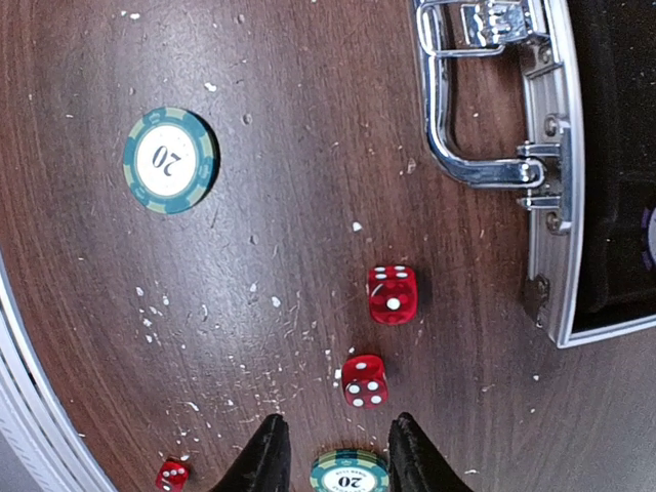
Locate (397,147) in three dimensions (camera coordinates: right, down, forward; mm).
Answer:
(21, -32, 112)

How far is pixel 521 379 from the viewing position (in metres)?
0.13

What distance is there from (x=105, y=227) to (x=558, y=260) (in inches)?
6.74

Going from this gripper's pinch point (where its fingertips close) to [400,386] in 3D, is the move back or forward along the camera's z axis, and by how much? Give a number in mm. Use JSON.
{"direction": "forward", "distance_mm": 45}

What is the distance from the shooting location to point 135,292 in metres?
0.13

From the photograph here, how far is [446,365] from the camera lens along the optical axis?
0.13 meters

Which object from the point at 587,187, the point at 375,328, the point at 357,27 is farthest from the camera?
the point at 375,328

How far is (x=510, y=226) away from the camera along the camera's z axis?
0.384ft

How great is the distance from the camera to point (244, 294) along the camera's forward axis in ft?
0.42

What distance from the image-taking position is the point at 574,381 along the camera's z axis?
133mm

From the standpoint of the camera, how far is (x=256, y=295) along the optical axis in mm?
129

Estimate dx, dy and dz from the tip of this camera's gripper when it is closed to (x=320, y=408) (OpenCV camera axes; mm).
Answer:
(-7, 18, 50)

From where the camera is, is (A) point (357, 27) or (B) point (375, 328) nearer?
(A) point (357, 27)

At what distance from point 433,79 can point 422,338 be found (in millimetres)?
94

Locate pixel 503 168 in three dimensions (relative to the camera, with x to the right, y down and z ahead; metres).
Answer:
(0.050, -0.022, 0.092)

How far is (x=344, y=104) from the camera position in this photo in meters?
0.11

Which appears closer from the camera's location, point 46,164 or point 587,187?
point 587,187

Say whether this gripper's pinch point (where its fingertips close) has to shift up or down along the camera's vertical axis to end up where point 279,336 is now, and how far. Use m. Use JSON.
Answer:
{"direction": "up", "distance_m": 0.018}

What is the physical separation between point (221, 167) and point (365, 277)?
6.5cm

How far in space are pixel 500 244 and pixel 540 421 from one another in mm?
103

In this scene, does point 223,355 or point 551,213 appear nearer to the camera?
point 551,213

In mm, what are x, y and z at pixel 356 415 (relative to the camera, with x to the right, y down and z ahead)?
(10, 76, 142)

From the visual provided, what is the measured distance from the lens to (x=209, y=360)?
0.456 feet

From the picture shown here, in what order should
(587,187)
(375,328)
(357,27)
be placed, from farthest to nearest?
1. (375,328)
2. (357,27)
3. (587,187)

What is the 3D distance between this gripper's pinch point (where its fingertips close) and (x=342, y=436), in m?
0.06

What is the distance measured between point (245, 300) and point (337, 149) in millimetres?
66

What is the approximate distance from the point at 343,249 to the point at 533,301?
7.4 cm
